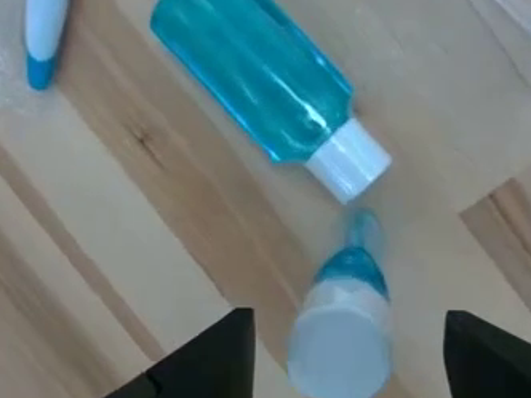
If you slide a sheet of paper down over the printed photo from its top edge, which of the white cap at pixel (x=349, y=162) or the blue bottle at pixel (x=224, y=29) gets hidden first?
The blue bottle

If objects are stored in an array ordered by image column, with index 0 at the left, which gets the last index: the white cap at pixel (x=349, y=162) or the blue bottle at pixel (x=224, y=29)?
The white cap

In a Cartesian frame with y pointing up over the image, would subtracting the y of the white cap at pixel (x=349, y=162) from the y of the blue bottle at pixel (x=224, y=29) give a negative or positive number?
Positive

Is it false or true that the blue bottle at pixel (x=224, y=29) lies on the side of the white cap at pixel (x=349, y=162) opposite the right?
True

